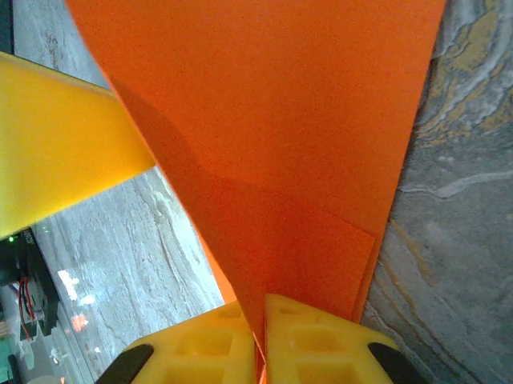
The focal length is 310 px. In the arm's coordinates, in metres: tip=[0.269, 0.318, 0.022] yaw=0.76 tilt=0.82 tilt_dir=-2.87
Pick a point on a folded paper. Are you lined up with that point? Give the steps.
Folded paper: at (280, 120)
Going straight down, the gripper lands at: (276, 302)
Error right in the image: about 0.010 m
Error up in the image: about 0.055 m
Image right, in the arm's axes = (cos(yaw), sin(yaw)) = (cos(0.76), sin(0.76)) = (0.725, 0.689)
Image up, in the arm's axes = (-sin(yaw), cos(yaw)) = (-0.689, 0.725)
Move = error right * image right + error up * image up = 0.010 * (0.725, 0.689) + 0.055 * (-0.689, 0.725) = (-0.031, 0.047) m
Goal = tip + move = (0.269, 0.318) + (-0.031, 0.047) = (0.238, 0.365) m
Length of the move = sqrt((-0.031)^2 + 0.047^2) = 0.056 m
Lined up (within 0.02 m)? 0.056 >= 0.02, so no
